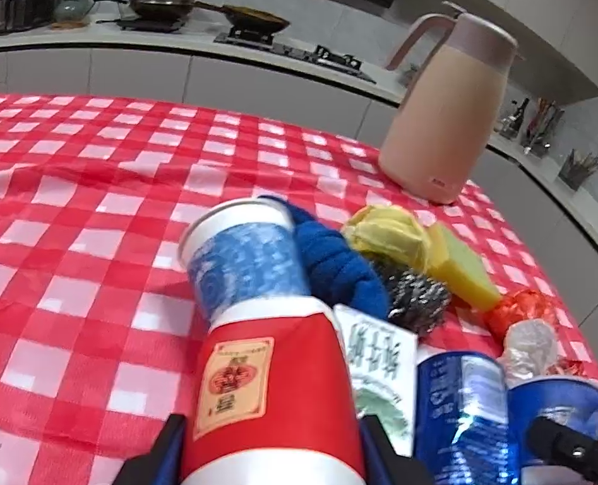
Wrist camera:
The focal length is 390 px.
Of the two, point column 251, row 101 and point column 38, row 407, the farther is point column 251, row 101.
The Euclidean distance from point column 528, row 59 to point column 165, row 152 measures 250 centimetres.
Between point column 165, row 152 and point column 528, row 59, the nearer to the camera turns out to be point column 165, row 152.
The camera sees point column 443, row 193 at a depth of 50 centimetres.
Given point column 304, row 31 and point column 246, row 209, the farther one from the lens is point column 304, row 31.
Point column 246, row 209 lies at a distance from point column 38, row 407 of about 16 centimetres.
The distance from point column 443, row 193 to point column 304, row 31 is 179 centimetres.
